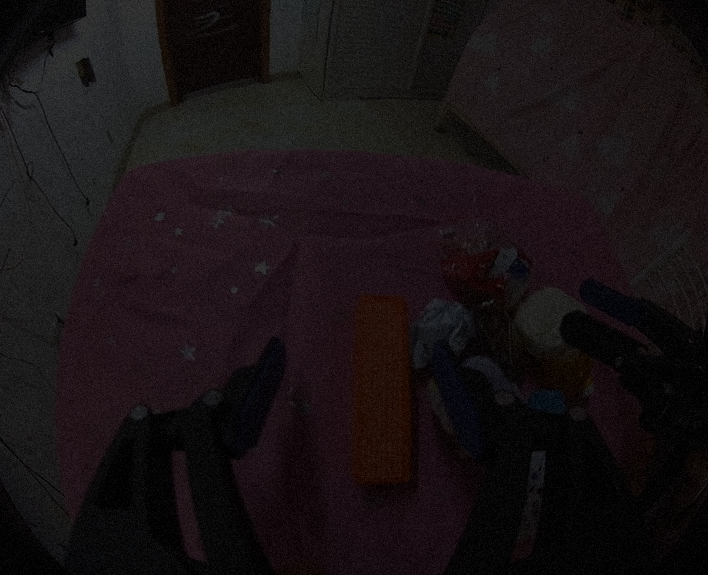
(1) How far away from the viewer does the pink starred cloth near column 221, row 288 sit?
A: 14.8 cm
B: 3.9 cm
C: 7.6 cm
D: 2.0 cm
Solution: A
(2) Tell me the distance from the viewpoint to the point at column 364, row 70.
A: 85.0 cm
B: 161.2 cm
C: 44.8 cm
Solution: B
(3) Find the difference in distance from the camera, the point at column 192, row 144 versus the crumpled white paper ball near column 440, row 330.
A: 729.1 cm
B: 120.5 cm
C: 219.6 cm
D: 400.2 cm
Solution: B
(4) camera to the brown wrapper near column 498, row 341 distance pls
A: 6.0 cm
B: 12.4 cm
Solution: B
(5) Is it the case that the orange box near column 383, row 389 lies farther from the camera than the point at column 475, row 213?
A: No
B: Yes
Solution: A
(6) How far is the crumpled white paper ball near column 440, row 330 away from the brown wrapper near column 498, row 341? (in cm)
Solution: 3.2 cm
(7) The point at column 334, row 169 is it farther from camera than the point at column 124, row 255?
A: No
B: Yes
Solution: B
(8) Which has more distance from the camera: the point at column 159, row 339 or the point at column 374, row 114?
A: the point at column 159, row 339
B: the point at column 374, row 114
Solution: B
